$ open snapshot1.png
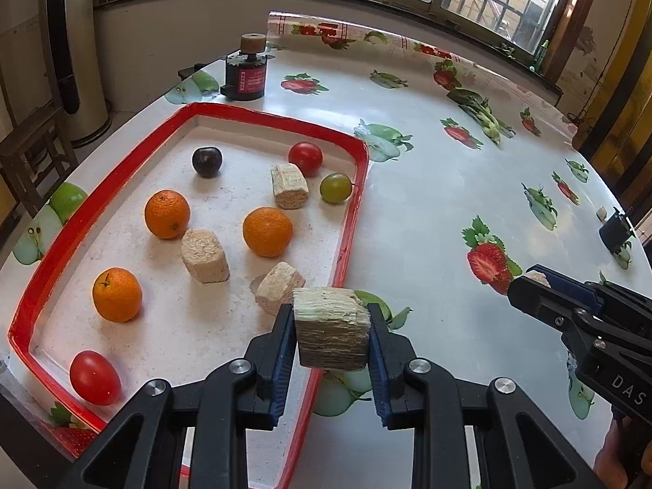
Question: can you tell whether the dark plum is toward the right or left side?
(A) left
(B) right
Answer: A

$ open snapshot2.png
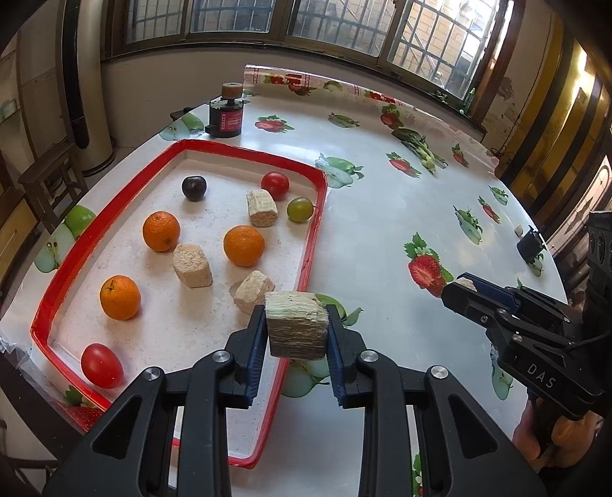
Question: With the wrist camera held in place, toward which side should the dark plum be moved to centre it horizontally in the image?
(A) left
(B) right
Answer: B

